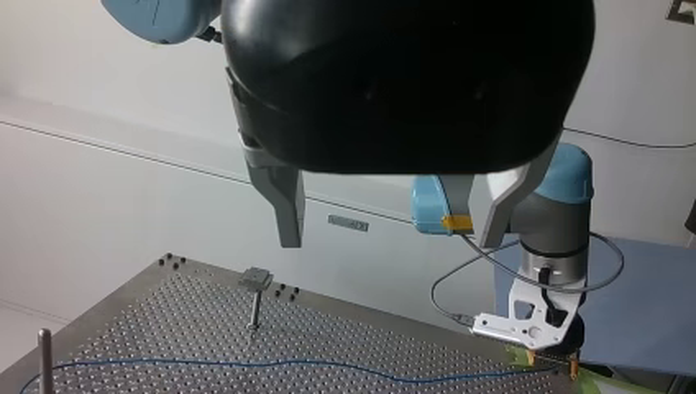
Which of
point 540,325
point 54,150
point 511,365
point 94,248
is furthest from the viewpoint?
point 94,248

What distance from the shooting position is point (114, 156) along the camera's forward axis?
1.482 meters

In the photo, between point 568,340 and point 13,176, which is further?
point 13,176

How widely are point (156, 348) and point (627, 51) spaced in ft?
4.418

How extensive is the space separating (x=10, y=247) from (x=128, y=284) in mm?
1108

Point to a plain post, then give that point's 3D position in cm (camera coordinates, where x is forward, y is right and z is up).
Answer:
(41, 361), at (52.3, -32.6, -15.6)

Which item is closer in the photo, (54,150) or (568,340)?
(568,340)

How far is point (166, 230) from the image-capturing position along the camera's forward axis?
1.538 metres

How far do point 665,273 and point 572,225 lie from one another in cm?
88.2

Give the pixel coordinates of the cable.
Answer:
[245,365]

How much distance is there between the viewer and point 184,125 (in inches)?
65.52

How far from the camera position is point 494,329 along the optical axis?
57.3 centimetres

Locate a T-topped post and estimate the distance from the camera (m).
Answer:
(256,284), 0.773 m

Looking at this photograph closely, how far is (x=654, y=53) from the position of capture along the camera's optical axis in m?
1.328

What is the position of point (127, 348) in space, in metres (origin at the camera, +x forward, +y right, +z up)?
(0.743, -0.336, -0.202)

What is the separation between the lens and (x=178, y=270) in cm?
97.3

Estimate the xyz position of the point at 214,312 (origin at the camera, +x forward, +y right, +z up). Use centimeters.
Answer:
(86.6, -24.2, -17.4)

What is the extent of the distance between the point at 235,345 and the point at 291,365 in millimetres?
97

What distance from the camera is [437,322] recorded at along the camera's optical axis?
4.795 feet

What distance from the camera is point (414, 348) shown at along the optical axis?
0.878 meters
